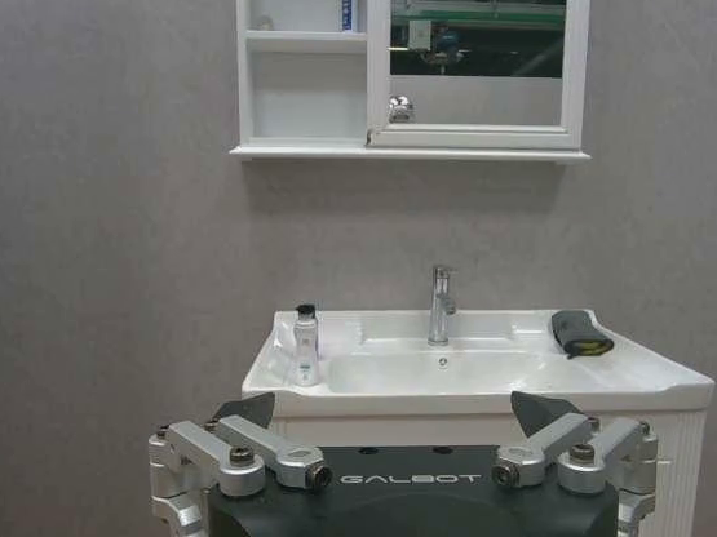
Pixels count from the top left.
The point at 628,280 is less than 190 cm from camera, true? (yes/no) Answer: yes
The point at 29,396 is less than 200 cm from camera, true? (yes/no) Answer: yes
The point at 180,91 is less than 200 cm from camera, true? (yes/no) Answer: yes
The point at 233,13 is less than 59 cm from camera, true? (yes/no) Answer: no
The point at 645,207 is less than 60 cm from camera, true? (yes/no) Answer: no
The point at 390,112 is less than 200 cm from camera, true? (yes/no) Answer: yes
